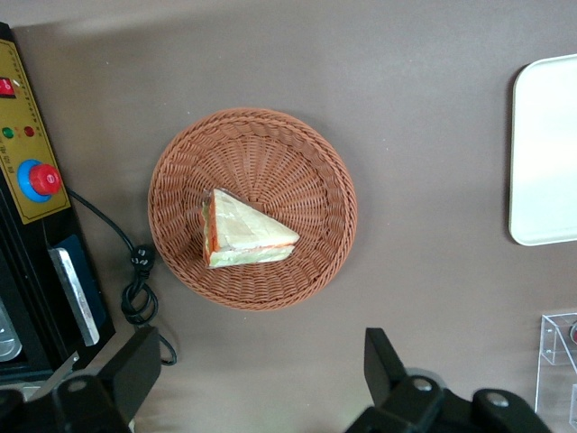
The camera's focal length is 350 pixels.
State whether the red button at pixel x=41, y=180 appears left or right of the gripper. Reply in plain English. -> Measured against the claw, the red button at pixel x=41, y=180 lies left.
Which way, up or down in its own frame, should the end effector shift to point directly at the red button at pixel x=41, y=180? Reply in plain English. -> In the gripper frame, the vertical direction toward the red button at pixel x=41, y=180 is up.
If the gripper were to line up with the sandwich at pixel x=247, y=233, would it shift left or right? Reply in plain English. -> Relative to the end effector, the sandwich at pixel x=247, y=233 falls on the left.
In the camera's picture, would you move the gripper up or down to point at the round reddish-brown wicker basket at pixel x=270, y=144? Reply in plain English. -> For pointing at the round reddish-brown wicker basket at pixel x=270, y=144, the required shift in the wrist image is up.
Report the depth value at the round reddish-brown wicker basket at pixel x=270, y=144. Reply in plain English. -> In this image, the depth of the round reddish-brown wicker basket at pixel x=270, y=144 is roughly 500 mm.
